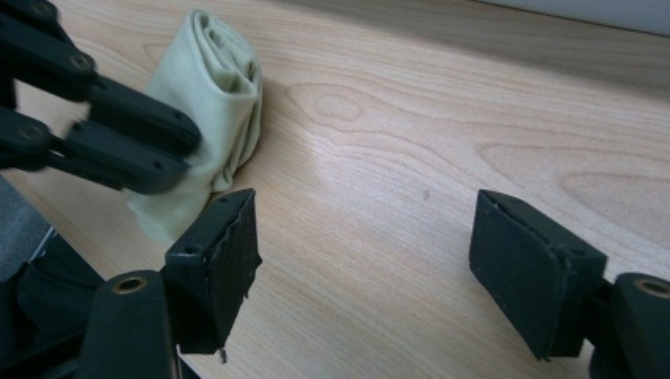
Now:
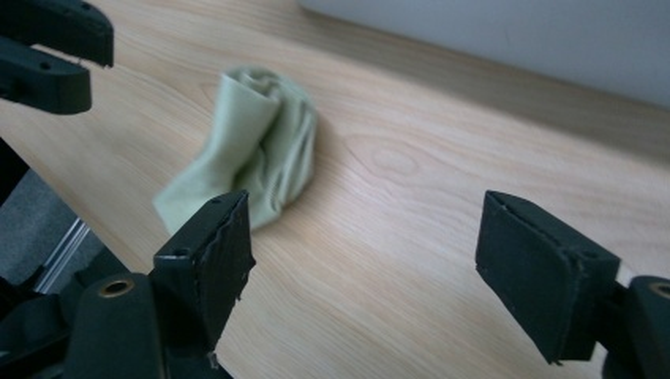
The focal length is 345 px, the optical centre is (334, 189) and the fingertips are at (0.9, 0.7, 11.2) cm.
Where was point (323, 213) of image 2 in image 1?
[264, 169]
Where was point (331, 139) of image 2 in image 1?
[272, 91]
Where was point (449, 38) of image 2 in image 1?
out of view
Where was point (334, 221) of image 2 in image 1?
[274, 176]
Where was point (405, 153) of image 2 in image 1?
[348, 98]
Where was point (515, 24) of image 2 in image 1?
out of view
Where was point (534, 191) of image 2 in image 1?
[482, 127]
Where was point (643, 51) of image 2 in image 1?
out of view
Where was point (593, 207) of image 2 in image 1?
[543, 139]
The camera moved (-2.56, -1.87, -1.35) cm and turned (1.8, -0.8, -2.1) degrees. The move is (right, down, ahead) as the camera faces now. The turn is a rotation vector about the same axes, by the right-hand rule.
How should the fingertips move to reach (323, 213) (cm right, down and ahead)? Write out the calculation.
Same point in image 1: (264, 169)
Lens distortion: small
With the camera's turn undone = (264, 169) rotated by (-1.8, 0.8, 2.1) degrees = (270, 177)
Parallax in x = 270 − 323 = -53 px
Pixels from centre = 270 − 334 = -64 px
Depth = (focal length × move right − pixels from centre × move ahead) / parallax = (345 × (-2.56) − (-64) × (-1.35)) / (-53) = (-883.2 − 86.4) / (-53) = -969.6 / (-53) = 18.3 cm
Right of the camera = (x − centre x) × depth / focal length = (323 − 334) × 18.3 / 345 = -0.6 cm
Down from the camera = (y − centre y) × depth / focal length = (213 − 189) × 18.3 / 345 = 1.3 cm
From the fingertips = (right, down, depth) − fingertips = (-0.6, 1.3, 18.3) − (0.9, 0.7, 11.2) = (-1.5, 0.6, 7.1) cm
Between the fingers? no
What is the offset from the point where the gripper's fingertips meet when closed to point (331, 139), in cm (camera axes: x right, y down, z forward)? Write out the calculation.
Same point in image 1: (272, 91)
Lens distortion: small
With the camera's turn undone = (272, 91) rotated by (-1.8, 0.8, 2.1) degrees = (281, 101)
Parallax in x = 281 − 331 = -50 px
Pixels from centre = 281 − 334 = -53 px
Depth = (focal length × move right − pixels from centre × move ahead) / parallax = (345 × (-2.56) − (-53) × (-1.35)) / (-50) = (-883.2 − 71.55) / (-50) = -954.75 / (-50) = 19.1 cm
Right of the camera = (x − centre x) × depth / focal length = (331 − 334) × 19.1 / 345 = -0.2 cm
Down from the camera = (y − centre y) × depth / focal length = (139 − 189) × 19.1 / 345 = -2.8 cm
From the fingertips = (right, down, depth) − fingertips = (-0.2, -2.8, 19.1) − (0.9, 0.7, 11.2) = (-1.1, -3.5, 7.9) cm
Between the fingers? no
